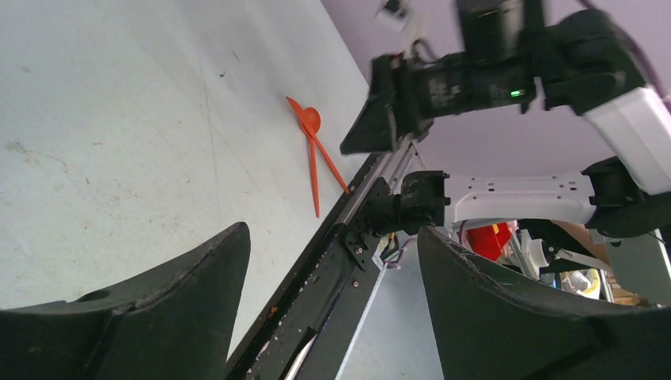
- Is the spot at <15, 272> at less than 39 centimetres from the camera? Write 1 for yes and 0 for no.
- 1
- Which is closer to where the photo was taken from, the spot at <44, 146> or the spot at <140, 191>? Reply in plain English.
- Checking the spot at <44, 146> against the spot at <140, 191>, the one with less depth is the spot at <44, 146>.
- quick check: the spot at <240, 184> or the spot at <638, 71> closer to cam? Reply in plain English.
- For the spot at <240, 184> versus the spot at <638, 71>, closer to the camera is the spot at <638, 71>.
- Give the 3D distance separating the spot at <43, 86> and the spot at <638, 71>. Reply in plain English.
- A string stretched from the spot at <43, 86> to the spot at <638, 71> would measure 51.4 centimetres.
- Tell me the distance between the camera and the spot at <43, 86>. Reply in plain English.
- The range from the camera to the spot at <43, 86> is 29.1 centimetres.
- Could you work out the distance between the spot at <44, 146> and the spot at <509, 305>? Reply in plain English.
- Taking depth into account, the spot at <44, 146> and the spot at <509, 305> are 35.6 centimetres apart.
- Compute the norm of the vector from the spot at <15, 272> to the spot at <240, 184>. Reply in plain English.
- Measured in 3D, the distance from the spot at <15, 272> to the spot at <240, 184> is 22.3 centimetres.
